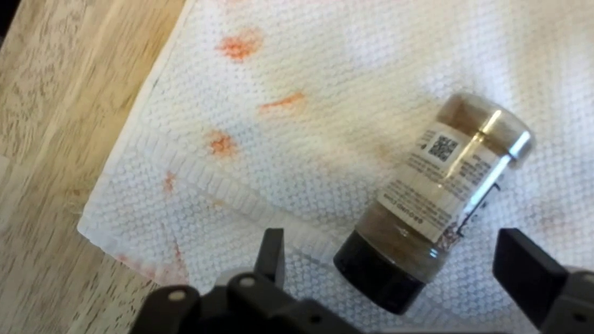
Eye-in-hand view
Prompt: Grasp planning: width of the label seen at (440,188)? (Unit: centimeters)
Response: About 3.9 centimeters

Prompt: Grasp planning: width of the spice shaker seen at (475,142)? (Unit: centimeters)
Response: About 4.1 centimeters

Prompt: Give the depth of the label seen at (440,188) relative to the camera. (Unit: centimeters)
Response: About 17.1 centimeters

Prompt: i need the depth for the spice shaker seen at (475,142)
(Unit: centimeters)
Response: About 16.9 centimeters

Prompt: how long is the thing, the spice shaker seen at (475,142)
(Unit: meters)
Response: About 0.103 meters

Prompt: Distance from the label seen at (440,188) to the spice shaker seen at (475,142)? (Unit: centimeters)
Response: About 2.5 centimeters

